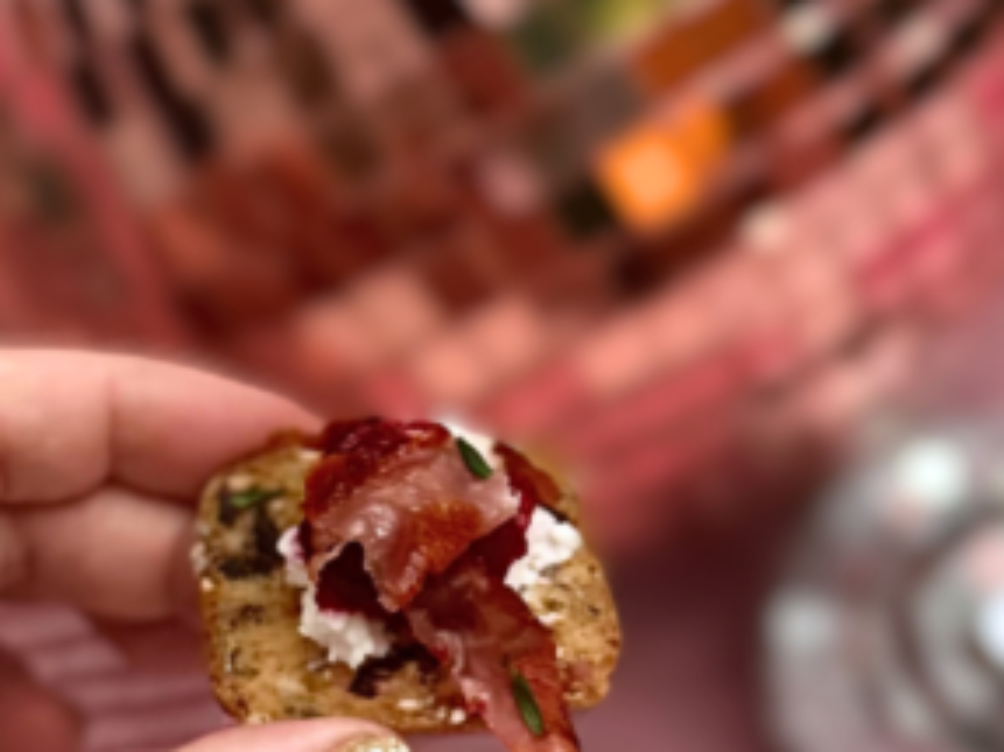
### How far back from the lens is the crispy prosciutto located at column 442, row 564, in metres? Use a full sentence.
The crispy prosciutto located at column 442, row 564 has a depth from the camera of 0.351 metres.

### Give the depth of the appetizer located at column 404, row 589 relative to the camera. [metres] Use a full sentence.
The appetizer located at column 404, row 589 sits 0.349 metres from the camera.

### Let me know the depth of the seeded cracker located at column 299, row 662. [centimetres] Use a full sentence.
Along the camera's viewing axis, the seeded cracker located at column 299, row 662 is 36.0 centimetres out.

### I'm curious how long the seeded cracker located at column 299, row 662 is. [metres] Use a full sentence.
In the real world, the longest dimension of the seeded cracker located at column 299, row 662 is about 0.049 metres.

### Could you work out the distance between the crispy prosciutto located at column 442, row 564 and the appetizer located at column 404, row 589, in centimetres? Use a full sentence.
Taking depth into account, the crispy prosciutto located at column 442, row 564 and the appetizer located at column 404, row 589 are 0.5 centimetres apart.

